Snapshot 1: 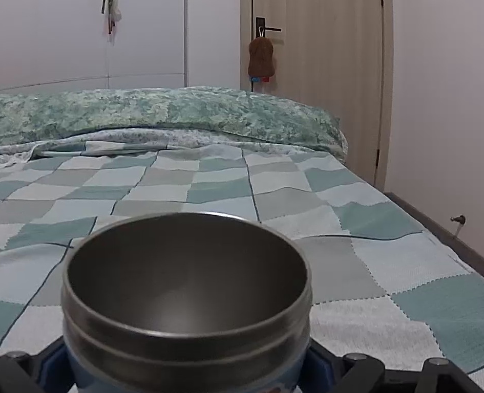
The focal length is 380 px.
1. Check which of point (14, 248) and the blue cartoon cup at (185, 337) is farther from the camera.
Point (14, 248).
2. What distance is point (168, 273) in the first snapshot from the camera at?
Approximately 12.8 centimeters.
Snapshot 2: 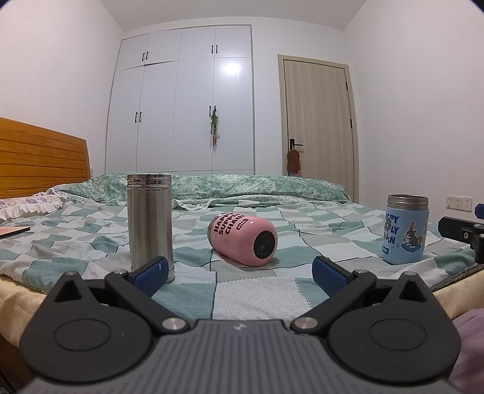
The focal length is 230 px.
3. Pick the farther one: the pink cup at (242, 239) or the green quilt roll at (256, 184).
The green quilt roll.
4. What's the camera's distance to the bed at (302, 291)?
Approximately 24.0 centimeters.
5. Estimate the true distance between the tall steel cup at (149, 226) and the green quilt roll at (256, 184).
Approximately 91.7 centimeters.
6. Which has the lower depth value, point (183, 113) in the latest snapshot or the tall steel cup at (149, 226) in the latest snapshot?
The tall steel cup at (149, 226) in the latest snapshot.
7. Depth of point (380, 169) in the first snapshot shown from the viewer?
Approximately 223.9 centimeters.
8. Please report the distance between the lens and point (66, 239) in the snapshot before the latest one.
Approximately 37.6 centimeters.
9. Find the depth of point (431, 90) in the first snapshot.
Approximately 174.1 centimeters.
